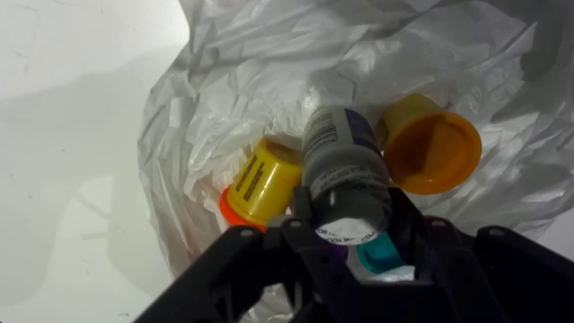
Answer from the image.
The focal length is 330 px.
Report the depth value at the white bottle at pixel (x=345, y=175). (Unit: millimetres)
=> 154 mm.
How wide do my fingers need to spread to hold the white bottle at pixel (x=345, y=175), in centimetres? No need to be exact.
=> 4 cm.
